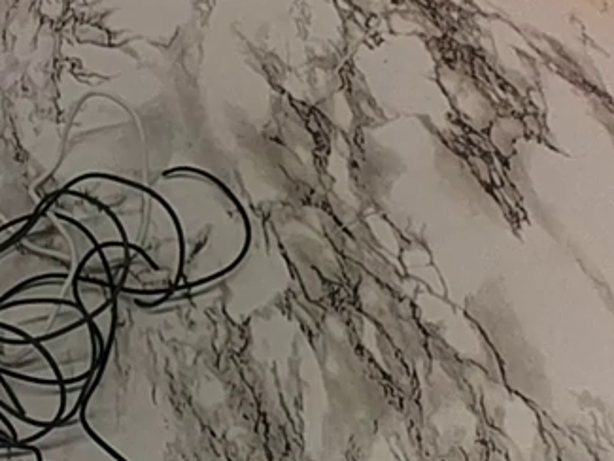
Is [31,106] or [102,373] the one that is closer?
[102,373]

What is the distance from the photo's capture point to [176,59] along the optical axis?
1.038ft

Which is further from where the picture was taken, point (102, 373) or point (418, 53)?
point (418, 53)

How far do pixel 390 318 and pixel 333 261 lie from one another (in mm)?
32

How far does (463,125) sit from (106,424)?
0.208m

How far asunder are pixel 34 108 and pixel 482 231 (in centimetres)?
21.7

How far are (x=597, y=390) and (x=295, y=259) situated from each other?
0.134 meters

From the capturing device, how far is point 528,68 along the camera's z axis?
329 millimetres

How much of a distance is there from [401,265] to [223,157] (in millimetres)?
90

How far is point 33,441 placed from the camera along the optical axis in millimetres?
202

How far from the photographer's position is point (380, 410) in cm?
23.1

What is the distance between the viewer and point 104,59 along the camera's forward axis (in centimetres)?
31.5

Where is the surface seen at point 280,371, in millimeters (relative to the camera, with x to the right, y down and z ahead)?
(-9, 52, 236)

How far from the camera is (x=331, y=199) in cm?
27.7

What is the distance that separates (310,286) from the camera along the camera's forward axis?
0.255 meters

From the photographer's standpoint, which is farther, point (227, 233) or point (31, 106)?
point (31, 106)

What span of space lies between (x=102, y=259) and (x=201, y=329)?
5.1cm

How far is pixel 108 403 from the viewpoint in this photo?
22.5 cm

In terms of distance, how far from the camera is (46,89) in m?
0.303

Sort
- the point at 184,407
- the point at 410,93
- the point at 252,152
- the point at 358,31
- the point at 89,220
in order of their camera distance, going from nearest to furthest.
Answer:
1. the point at 184,407
2. the point at 89,220
3. the point at 252,152
4. the point at 410,93
5. the point at 358,31

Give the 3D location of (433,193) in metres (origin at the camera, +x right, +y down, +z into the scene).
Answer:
(0.055, -0.016, 0.282)

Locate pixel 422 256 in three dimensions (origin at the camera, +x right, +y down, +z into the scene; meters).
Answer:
(0.047, 0.010, 0.266)

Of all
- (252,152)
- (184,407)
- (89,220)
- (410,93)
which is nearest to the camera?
(184,407)
